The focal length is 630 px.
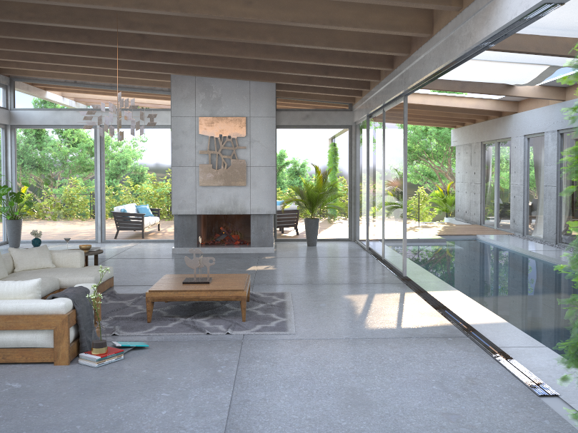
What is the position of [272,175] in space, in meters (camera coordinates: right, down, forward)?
(-0.32, -0.82, 12.45)

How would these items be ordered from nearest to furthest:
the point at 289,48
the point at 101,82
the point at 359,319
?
the point at 359,319
the point at 289,48
the point at 101,82

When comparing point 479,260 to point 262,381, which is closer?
point 262,381

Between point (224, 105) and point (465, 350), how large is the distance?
26.4 ft

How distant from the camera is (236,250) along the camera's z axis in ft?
41.1

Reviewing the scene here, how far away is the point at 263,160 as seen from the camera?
12.4 m

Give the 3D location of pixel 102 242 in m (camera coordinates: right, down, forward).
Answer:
(-4.24, 0.60, 14.52)

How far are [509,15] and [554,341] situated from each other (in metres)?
3.19

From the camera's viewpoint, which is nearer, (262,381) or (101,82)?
(262,381)

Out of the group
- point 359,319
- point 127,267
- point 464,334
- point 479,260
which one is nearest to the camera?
point 464,334

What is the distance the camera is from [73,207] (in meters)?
14.5

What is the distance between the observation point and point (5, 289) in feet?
17.7

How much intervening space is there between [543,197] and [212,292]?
405 inches

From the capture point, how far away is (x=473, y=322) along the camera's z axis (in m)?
6.65

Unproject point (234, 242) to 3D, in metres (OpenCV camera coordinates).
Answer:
(-1.11, 0.54, 13.00)

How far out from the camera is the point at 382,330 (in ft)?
20.8

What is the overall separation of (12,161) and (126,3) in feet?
28.6

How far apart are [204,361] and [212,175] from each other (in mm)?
7365

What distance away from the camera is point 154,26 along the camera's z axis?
26.8ft

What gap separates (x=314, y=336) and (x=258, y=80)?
6739mm

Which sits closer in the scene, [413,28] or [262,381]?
[262,381]

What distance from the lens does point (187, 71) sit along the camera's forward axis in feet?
38.3

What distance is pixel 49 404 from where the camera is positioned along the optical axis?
172 inches
